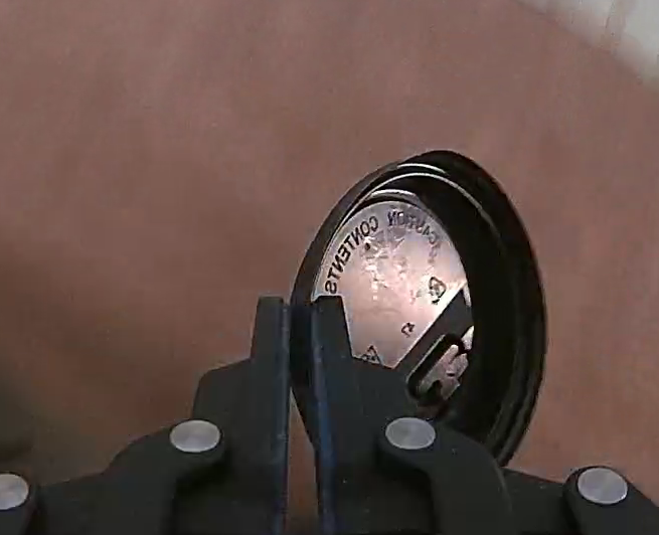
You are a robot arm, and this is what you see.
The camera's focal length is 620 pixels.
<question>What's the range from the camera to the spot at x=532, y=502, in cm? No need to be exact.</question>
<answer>8 centimeters.</answer>
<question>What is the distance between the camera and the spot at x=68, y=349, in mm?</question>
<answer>255 millimeters.</answer>
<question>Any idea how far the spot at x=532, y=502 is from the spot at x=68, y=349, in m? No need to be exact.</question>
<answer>0.23 meters.</answer>
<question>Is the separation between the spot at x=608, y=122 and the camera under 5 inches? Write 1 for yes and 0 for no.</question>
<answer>0</answer>
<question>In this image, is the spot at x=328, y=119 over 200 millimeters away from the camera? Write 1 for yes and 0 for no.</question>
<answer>1</answer>
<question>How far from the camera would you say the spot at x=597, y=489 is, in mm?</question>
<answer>73 millimeters.</answer>
